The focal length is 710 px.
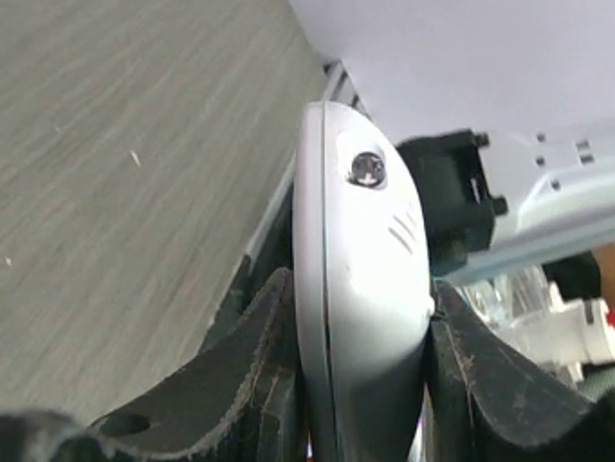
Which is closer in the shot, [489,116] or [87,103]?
[87,103]

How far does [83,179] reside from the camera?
347 millimetres

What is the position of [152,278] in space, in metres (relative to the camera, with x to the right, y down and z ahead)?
(-0.078, 0.024, 0.371)

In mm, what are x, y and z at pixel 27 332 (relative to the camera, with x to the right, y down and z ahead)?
(-109, 40, 293)

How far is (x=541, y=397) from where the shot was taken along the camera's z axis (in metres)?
0.081

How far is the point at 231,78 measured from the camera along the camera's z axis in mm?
520

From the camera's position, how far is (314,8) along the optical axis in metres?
0.719

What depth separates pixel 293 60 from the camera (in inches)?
25.36

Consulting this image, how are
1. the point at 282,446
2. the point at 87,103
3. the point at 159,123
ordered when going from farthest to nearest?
the point at 159,123 > the point at 87,103 > the point at 282,446

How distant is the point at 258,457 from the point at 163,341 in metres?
0.294

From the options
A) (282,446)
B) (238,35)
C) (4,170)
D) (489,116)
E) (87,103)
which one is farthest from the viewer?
(489,116)

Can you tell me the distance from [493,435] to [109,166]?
33.1 centimetres

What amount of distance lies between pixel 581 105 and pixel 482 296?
360mm

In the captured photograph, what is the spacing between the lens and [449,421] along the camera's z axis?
0.087m

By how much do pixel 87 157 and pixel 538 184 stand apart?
260 millimetres

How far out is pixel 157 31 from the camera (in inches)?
17.65

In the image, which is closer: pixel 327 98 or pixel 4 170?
pixel 4 170

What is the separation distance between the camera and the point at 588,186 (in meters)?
0.427

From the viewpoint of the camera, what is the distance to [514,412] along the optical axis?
7.6cm

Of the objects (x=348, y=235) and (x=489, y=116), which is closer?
(x=348, y=235)

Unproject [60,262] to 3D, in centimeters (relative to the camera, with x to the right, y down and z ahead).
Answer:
(-10.6, 1.3, 31.9)

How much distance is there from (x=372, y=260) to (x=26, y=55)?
28.8 cm

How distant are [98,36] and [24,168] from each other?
10.9cm
